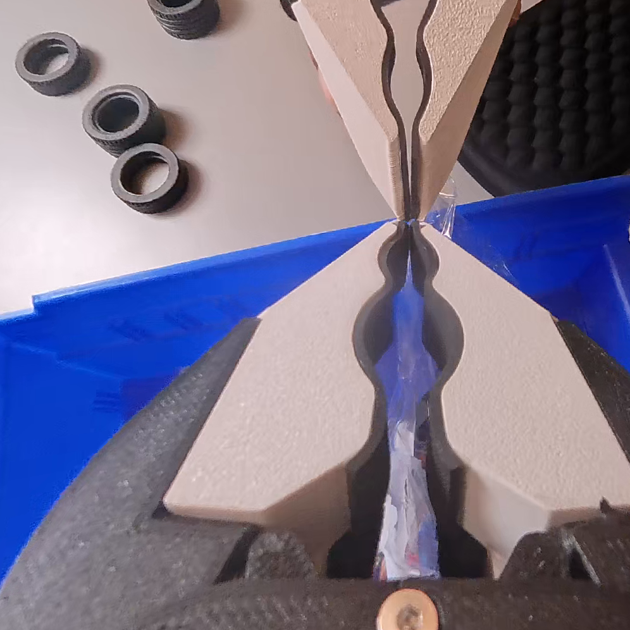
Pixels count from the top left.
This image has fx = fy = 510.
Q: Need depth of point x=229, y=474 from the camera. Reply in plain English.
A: Looking through the camera, point x=229, y=474 is about 2.9 in away.
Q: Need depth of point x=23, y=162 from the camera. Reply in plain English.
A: Looking through the camera, point x=23, y=162 is about 14.5 in away.
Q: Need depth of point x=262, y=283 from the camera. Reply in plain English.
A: Looking through the camera, point x=262, y=283 is about 9.0 in away.
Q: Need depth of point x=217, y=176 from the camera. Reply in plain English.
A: Looking through the camera, point x=217, y=176 is about 13.3 in away.
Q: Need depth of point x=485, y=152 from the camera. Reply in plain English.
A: Looking through the camera, point x=485, y=152 is about 11.4 in away.
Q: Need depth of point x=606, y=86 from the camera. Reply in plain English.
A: Looking through the camera, point x=606, y=86 is about 11.0 in away.
